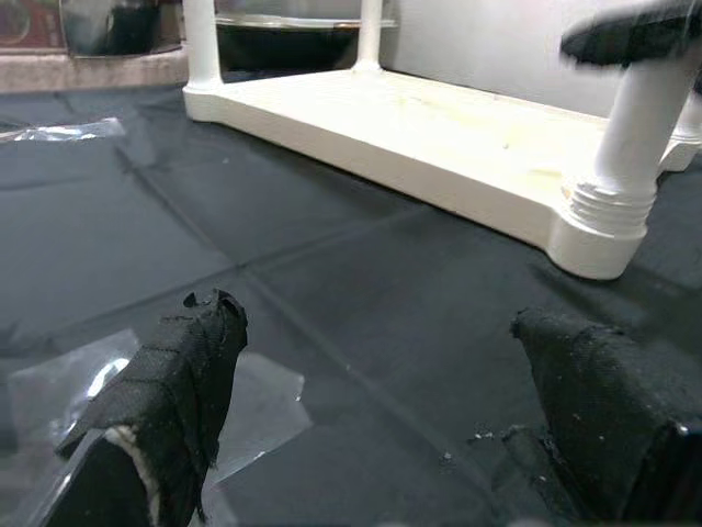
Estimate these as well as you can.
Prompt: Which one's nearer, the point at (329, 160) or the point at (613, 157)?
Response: The point at (613, 157)

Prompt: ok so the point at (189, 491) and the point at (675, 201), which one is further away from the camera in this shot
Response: The point at (675, 201)

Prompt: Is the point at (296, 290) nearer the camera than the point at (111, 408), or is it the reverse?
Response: The point at (111, 408)

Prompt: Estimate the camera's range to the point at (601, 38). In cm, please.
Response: 22.0 cm

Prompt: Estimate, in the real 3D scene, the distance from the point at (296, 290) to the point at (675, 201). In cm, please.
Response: 33.0 cm

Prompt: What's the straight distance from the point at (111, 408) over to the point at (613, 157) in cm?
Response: 25.4 cm

